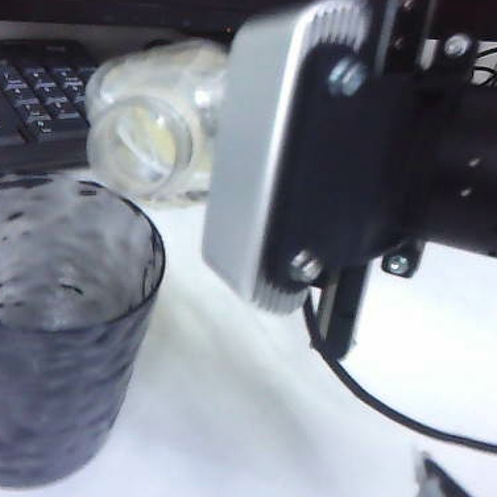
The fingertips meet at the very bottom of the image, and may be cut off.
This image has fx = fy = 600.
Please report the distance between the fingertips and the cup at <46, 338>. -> 8.0 cm, roughly.
